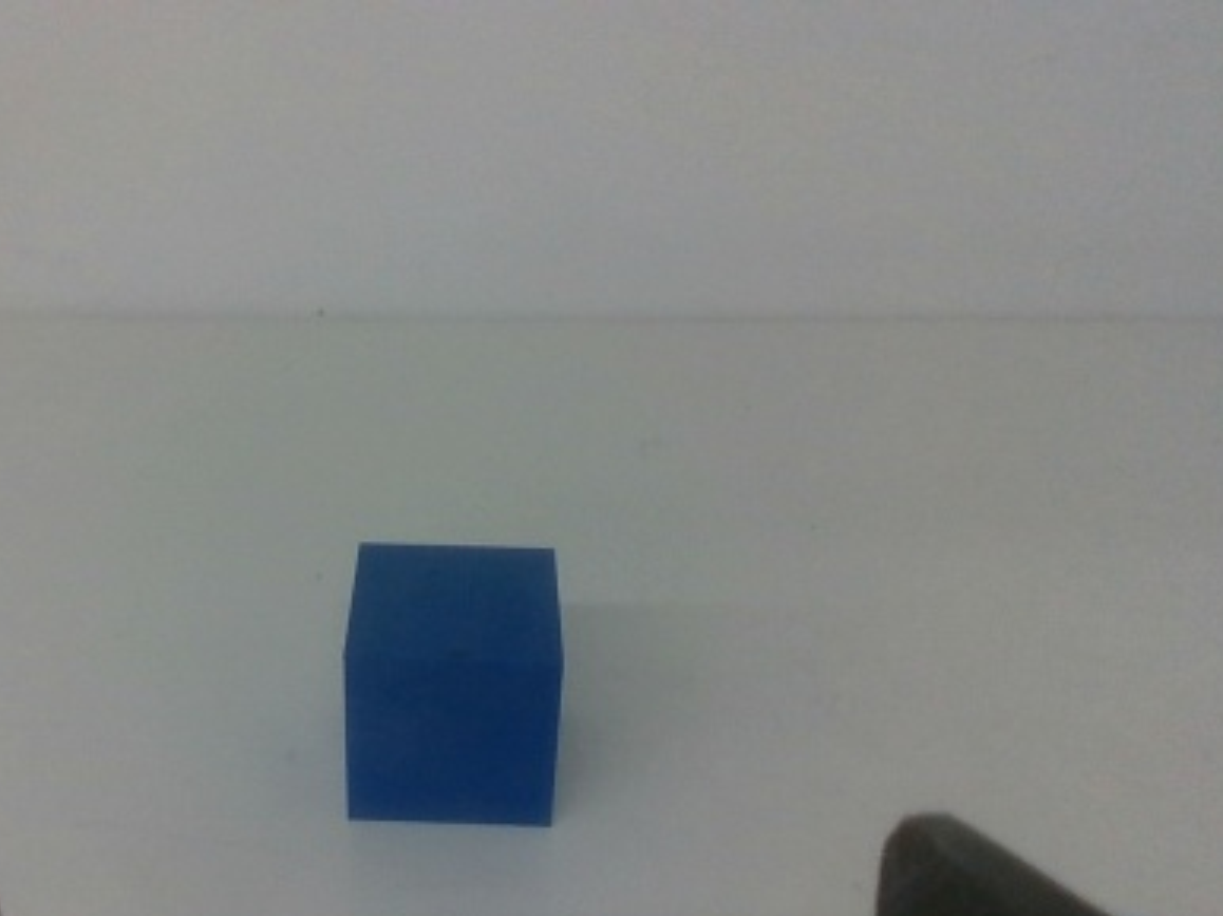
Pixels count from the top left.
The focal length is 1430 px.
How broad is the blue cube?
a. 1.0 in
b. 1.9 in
b.
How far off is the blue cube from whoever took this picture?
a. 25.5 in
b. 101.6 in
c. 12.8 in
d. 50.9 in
c.
